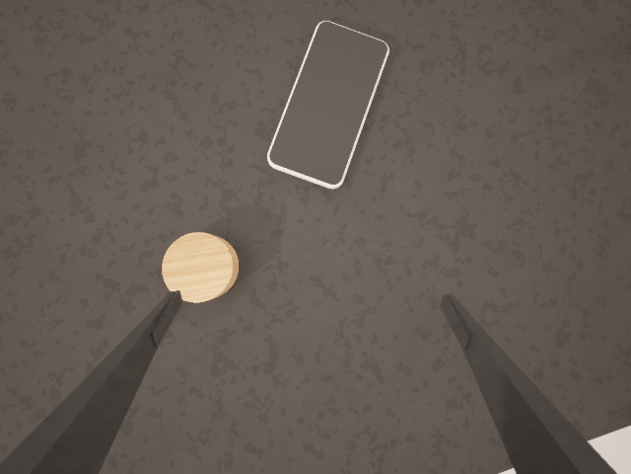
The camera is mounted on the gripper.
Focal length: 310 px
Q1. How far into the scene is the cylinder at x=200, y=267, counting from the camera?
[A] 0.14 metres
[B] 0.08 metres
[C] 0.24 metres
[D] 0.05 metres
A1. [C]

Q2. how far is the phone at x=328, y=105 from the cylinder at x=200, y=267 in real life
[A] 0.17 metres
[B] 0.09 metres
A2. [A]

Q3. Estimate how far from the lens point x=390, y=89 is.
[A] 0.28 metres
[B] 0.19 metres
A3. [A]

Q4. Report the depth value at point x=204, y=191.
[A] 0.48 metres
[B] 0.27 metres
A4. [B]

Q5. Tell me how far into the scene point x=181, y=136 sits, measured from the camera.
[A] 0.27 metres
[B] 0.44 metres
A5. [A]

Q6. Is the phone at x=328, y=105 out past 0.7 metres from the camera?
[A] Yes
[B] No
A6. [B]

